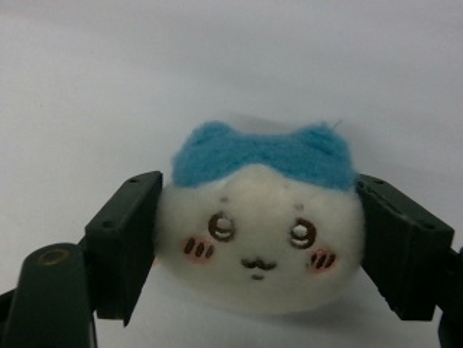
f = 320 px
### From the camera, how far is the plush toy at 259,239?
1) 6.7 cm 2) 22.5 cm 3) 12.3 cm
1

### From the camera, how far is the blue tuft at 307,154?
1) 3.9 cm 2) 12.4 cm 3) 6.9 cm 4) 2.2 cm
3

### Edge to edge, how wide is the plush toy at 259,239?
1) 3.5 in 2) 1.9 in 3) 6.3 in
2

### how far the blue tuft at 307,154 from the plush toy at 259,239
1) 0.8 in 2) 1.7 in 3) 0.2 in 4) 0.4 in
1

